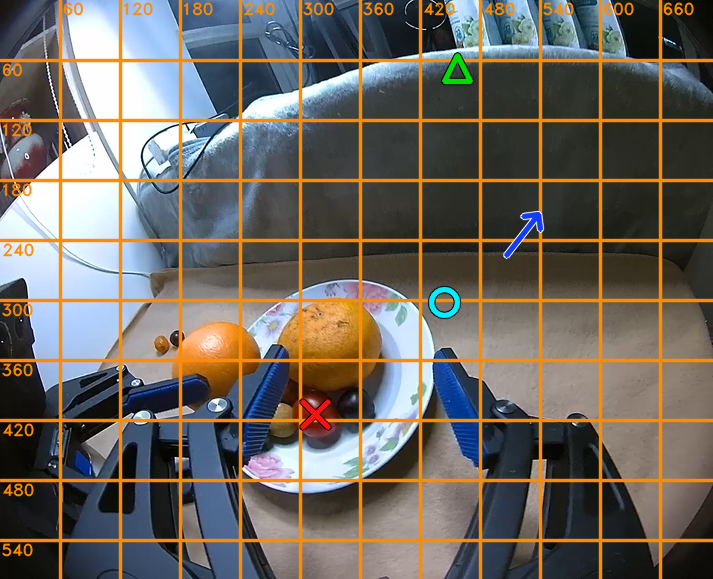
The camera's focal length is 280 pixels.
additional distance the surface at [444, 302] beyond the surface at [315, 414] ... 5.9 centimetres.
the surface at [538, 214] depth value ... 18.2 centimetres.
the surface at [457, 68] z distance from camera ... 13.2 centimetres.
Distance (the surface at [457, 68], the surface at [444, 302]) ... 18.1 centimetres.
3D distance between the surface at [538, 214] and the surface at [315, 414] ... 22.3 centimetres.
